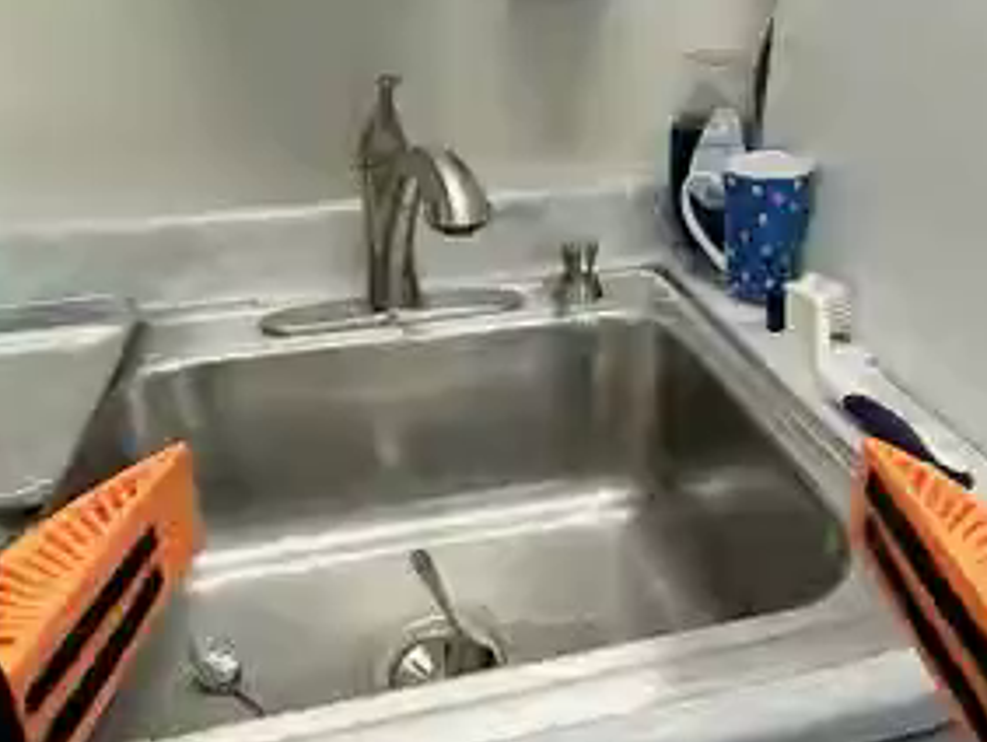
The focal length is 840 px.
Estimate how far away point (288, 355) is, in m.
0.791
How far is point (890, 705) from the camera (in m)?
0.447
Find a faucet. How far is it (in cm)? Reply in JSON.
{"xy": [390, 225], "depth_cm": 77.9}
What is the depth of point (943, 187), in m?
0.658
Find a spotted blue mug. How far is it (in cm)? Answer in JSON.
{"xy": [771, 187], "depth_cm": 80.5}
